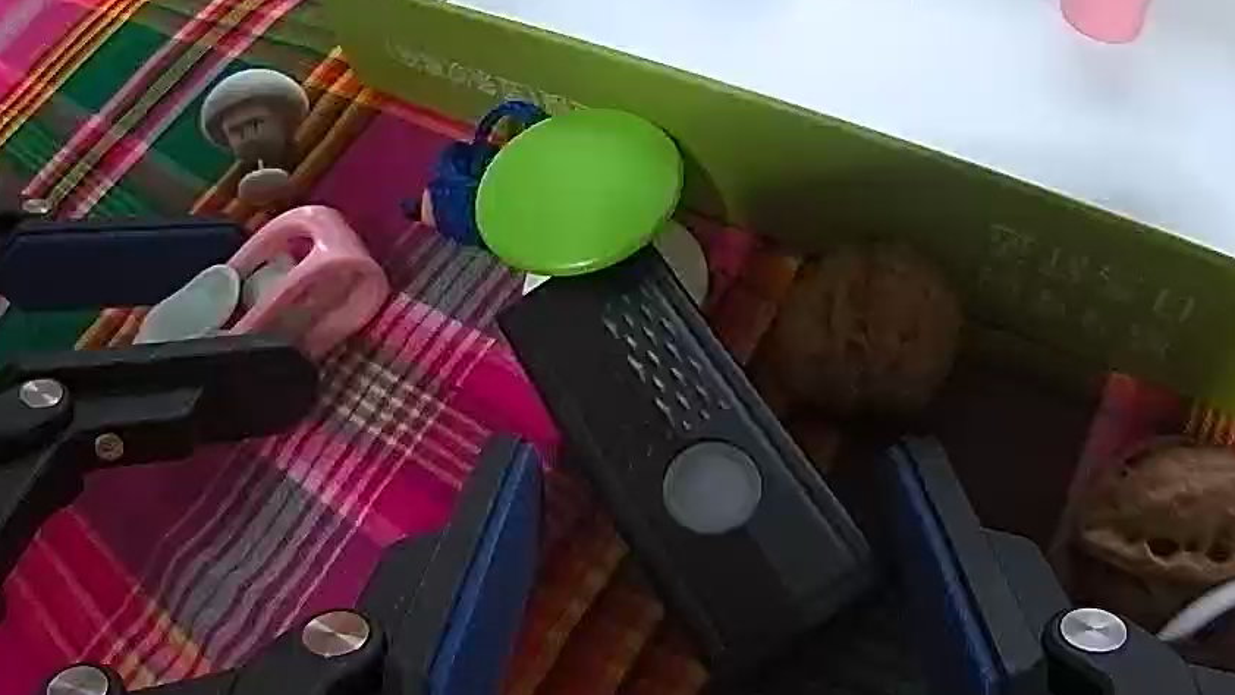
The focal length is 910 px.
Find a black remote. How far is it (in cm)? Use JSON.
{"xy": [747, 541], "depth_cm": 10.9}
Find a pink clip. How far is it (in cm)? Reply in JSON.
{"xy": [1105, 5], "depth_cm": 17.9}
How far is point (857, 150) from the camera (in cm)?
13.3
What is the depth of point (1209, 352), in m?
0.12
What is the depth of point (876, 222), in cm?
14.3
